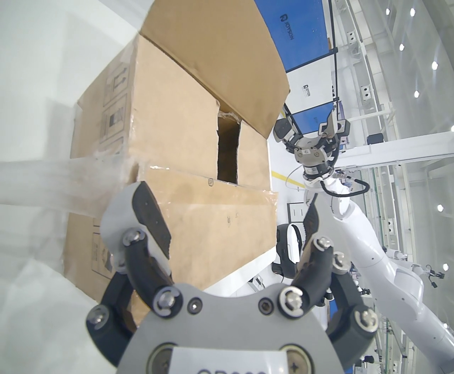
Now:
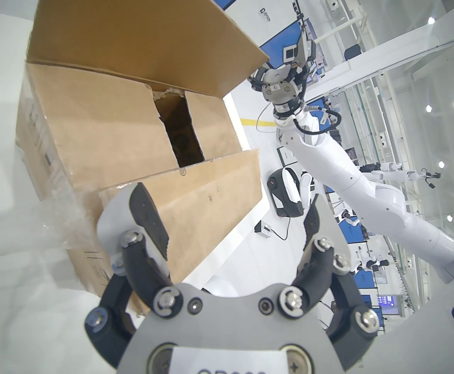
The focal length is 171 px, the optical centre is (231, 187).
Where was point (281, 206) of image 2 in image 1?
[278, 261]
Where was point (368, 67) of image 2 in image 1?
[387, 155]
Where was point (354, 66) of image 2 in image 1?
[374, 151]
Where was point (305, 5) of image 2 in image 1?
[341, 90]
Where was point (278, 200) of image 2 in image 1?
[277, 255]
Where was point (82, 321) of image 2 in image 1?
hidden
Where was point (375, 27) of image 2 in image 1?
[401, 122]
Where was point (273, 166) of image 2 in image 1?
[280, 219]
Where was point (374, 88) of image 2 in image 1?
[389, 175]
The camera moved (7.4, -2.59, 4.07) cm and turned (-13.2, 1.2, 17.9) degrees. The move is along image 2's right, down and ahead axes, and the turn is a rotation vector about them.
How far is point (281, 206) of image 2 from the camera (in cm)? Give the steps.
In image 1: (278, 261)
Lens distortion: small
Corrected for the turn = (278, 261) rotated by (13.2, -1.2, -17.9) degrees = (285, 202)
Shift in x = 285 - 281 = 4 px, too small to triangulate
Estimated depth ≈ 240.3 cm
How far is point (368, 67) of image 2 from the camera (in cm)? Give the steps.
In image 1: (387, 155)
Lens distortion: too large to triangulate
Estimated depth ≈ 406.9 cm
